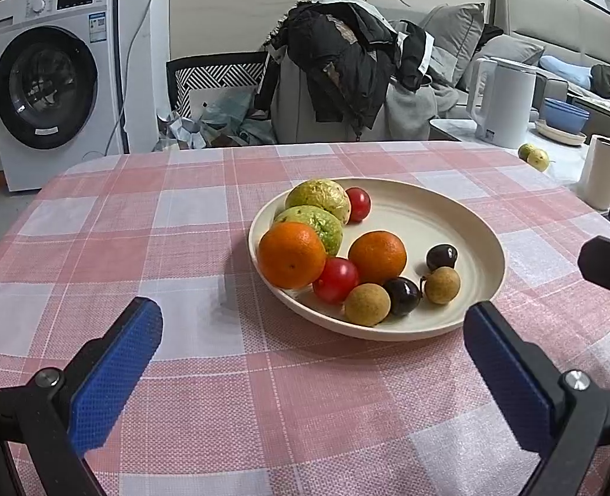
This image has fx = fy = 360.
Find the depth of the spot at (154,132).
a) 128.2 centimetres
b) 61.6 centimetres
c) 29.6 centimetres
-> a)
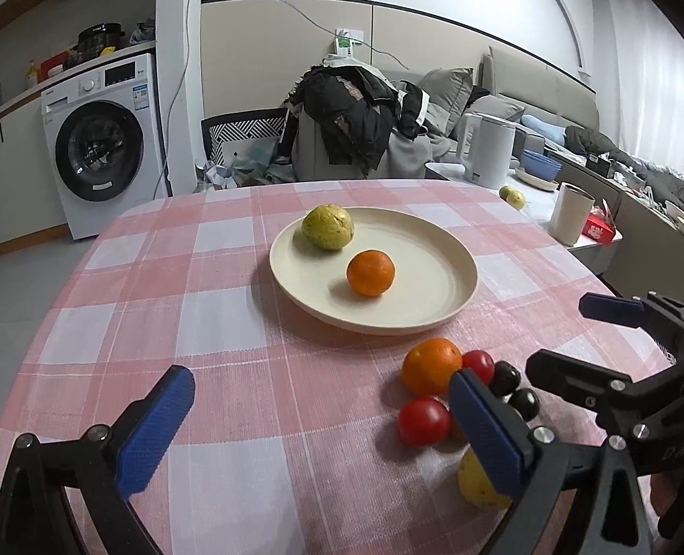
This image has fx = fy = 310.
Find the depth of the spot at (100,202).
a) 27.7 centimetres
b) 106.7 centimetres
c) 68.1 centimetres
d) 43.4 centimetres
-> b)
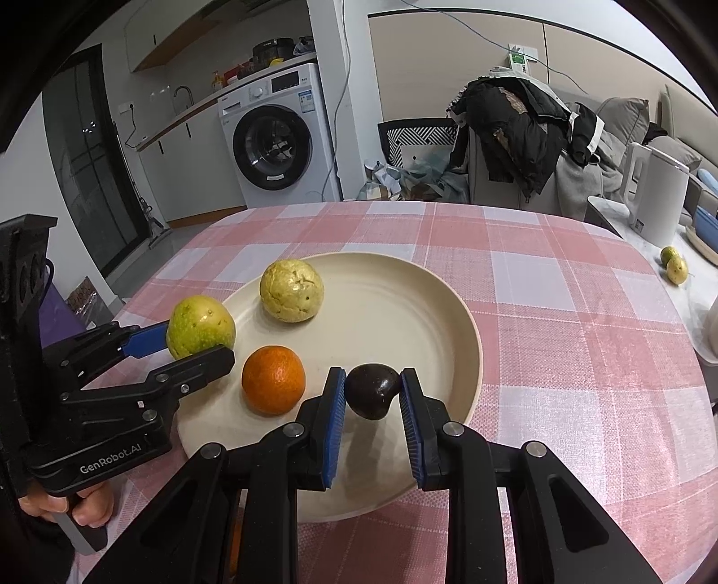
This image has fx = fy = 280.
Find the depth of the spot at (326,504).
a) 3.0 centimetres
b) 5.6 centimetres
c) 18.5 centimetres
d) 10.1 centimetres
-> d)
